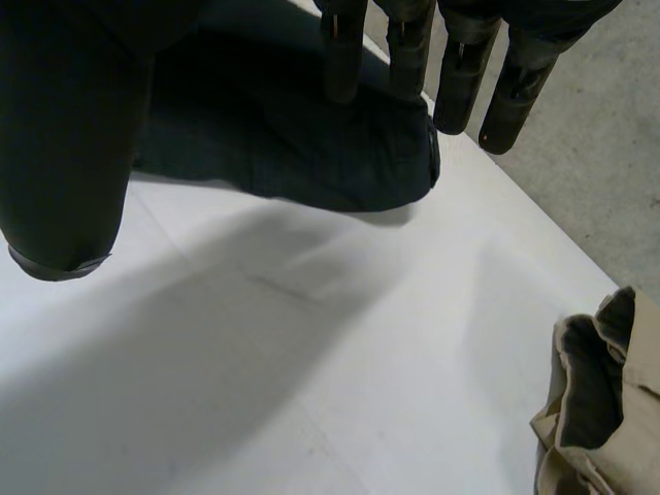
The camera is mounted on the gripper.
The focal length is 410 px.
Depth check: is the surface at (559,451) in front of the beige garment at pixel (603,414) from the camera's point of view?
Yes
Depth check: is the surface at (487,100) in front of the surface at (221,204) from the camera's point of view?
No
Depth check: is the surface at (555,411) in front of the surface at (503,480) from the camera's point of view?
No
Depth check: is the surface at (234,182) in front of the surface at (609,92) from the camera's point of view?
Yes
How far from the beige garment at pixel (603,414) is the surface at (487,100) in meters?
0.463 m
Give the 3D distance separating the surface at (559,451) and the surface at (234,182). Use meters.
0.249 m
